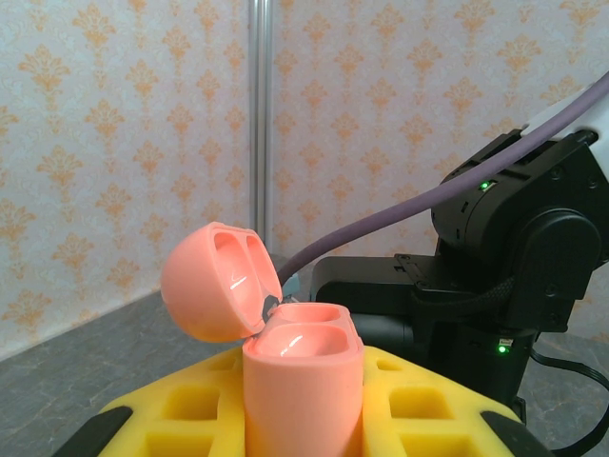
point 276,246 depth estimate	90.3 cm
foreground pick, point 164,184 vs the open case seen at 302,390	the open case seen at 302,390
depth to point 567,220	15.2 cm
point 429,377 depth	7.1 cm
deeper object, point 108,400 vs point 97,20	point 97,20
